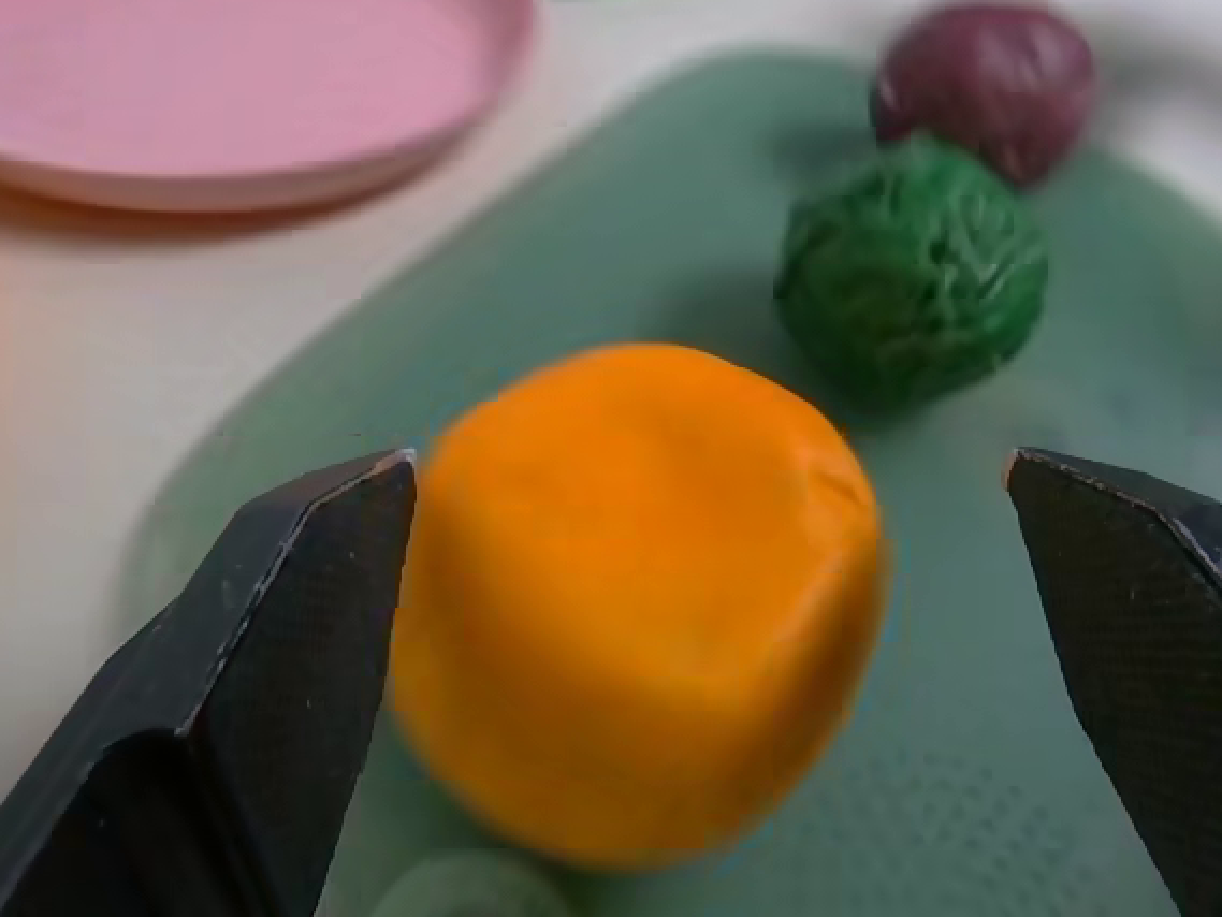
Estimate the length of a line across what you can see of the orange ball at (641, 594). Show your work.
Actual span ≈ 6.8 cm
Edge pixels: (600, 868), (680, 346)
Span in pixels = √((680 - 600)² + (868 - 346)²) = 528 px
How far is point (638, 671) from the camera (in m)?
0.089
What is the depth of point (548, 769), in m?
0.094
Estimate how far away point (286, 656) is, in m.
0.067
